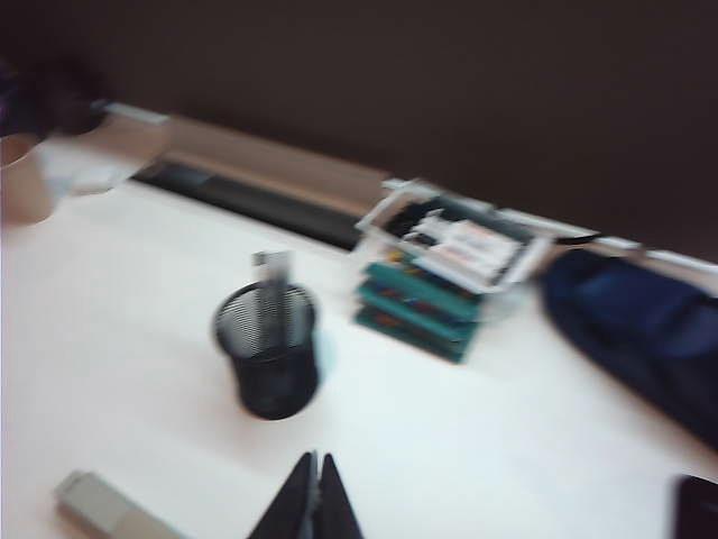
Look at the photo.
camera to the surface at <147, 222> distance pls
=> 68 cm
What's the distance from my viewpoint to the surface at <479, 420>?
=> 47 cm
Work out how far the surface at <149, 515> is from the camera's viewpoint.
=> 38 cm
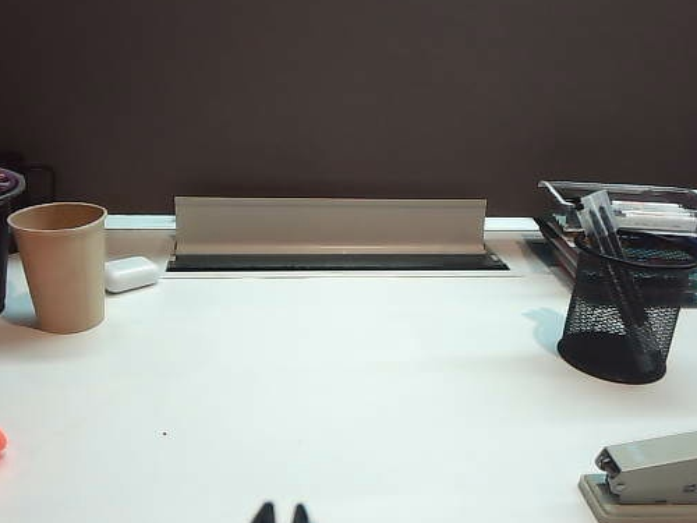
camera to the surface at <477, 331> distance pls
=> 56 cm
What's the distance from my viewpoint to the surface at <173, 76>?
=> 70 cm
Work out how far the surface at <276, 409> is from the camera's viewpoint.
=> 43 cm
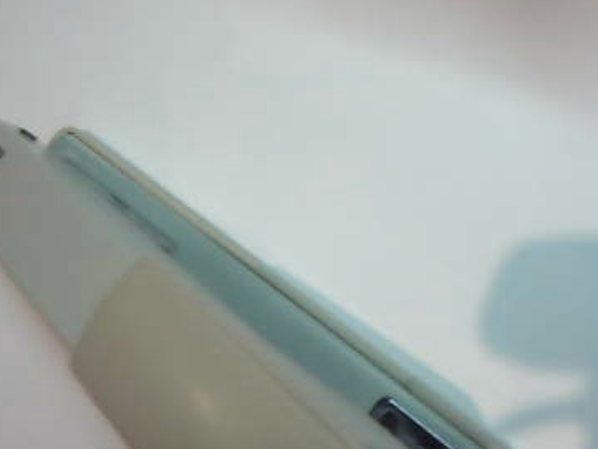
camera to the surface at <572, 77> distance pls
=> 16 cm
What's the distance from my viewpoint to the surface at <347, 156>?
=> 18 cm
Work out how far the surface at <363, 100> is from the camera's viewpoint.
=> 18 cm
